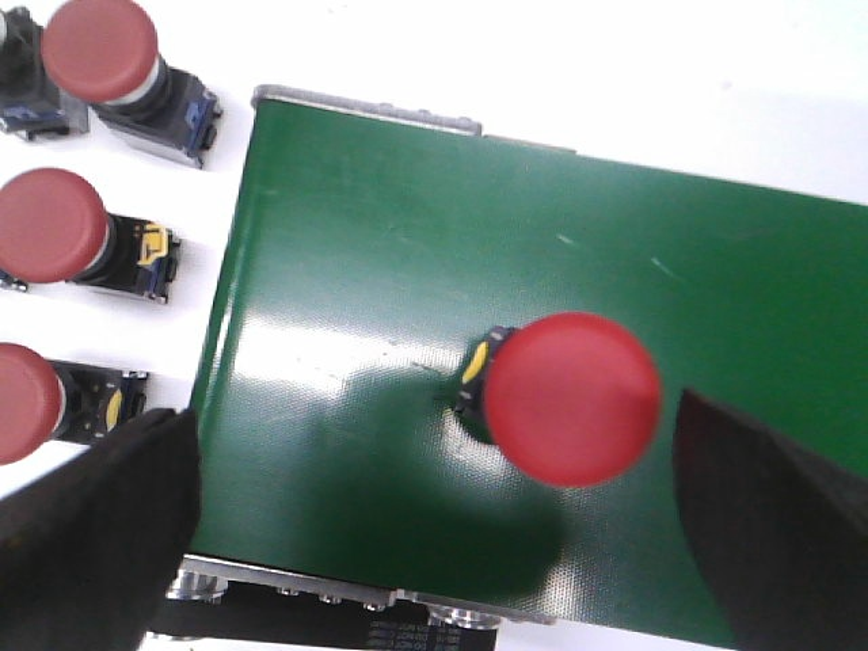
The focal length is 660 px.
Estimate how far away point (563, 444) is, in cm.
15.0
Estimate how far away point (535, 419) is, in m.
0.151
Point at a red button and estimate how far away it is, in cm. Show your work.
Position in the image: (571, 399)
Opposite edges: (489, 429), (655, 370)
Apparent size = √((655 - 489)² + (429 - 370)²) = 176 px
Physical size ≈ 4.1 cm
Depth = focal length × physical size / apparent size = 660 × 4.1 / 176 = 15.4 cm
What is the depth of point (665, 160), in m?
0.299
